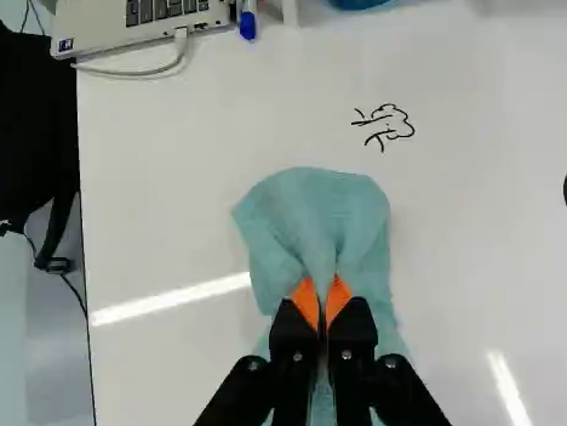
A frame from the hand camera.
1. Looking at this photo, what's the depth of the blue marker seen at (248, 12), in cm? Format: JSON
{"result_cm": 37}
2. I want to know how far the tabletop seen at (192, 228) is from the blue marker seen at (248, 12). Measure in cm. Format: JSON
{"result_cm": 26}
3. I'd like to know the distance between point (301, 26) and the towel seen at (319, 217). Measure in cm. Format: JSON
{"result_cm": 28}
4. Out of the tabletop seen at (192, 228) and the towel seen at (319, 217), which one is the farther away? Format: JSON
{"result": "tabletop"}
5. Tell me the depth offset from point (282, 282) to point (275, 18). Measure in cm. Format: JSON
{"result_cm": 19}
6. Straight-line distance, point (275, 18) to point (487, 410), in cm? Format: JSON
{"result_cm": 46}
